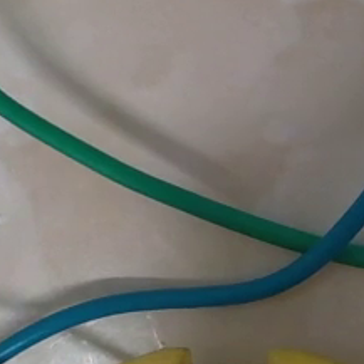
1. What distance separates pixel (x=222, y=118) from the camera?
9.5 cm
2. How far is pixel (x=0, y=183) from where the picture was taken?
10.7 cm
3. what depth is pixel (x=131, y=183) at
9.9 cm
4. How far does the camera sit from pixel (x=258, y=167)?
9.4 cm
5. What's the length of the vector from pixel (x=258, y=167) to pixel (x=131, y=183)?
1.9 cm
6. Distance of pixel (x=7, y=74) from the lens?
10.4 cm
